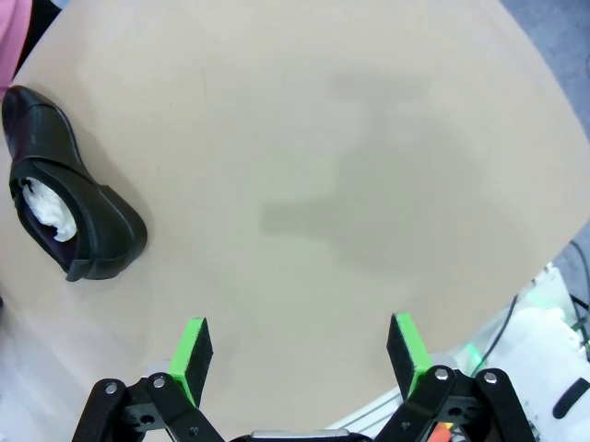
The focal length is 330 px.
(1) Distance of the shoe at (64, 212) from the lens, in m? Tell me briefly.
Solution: The camera is separated from the shoe at (64, 212) by 0.250 m.
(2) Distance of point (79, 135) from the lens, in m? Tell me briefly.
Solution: The camera is separated from point (79, 135) by 0.301 m.
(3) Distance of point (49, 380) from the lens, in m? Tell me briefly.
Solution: The camera is separated from point (49, 380) by 0.376 m.
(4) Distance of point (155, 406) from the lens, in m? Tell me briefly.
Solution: The camera is separated from point (155, 406) by 0.079 m.
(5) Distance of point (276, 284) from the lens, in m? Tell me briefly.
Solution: The camera is separated from point (276, 284) by 0.316 m.
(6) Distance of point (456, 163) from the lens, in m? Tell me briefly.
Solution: The camera is separated from point (456, 163) by 0.282 m.
